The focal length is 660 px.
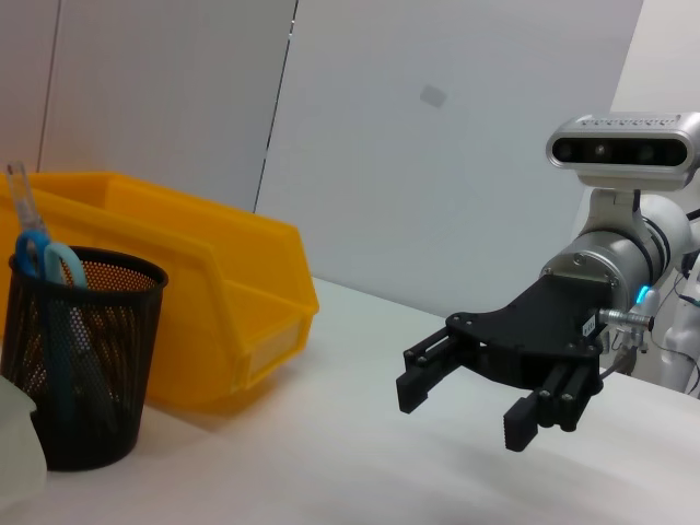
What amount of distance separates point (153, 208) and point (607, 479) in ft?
1.40

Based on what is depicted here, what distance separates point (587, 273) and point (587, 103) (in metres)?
0.44

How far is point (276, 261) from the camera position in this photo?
0.55m

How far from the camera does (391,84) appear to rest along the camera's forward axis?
839 mm

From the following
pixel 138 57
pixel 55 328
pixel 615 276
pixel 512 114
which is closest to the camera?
pixel 55 328

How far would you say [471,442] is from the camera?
20.27 inches

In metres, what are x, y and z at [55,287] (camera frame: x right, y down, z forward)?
(-0.143, 0.011, 0.336)

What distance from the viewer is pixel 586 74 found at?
2.567 ft

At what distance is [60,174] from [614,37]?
0.61 metres

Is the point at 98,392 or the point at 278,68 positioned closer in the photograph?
the point at 98,392

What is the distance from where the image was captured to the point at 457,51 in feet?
2.67

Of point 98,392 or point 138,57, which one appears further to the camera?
point 138,57

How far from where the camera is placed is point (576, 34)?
0.78 metres

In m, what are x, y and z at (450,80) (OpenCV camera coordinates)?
(0.132, -0.227, 0.821)

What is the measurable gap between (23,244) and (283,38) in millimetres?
573

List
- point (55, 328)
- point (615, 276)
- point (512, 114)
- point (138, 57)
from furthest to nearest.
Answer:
1. point (512, 114)
2. point (138, 57)
3. point (615, 276)
4. point (55, 328)

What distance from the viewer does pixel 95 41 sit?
0.53 metres

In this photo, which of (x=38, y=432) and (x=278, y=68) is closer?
(x=38, y=432)

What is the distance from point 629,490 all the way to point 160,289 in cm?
37.4

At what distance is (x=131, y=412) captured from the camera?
388 mm

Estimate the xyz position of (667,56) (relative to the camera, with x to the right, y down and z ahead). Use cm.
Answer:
(112.1, -71.9, 231.7)

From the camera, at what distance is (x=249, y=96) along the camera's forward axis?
80.5cm

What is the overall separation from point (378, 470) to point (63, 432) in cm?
19.6
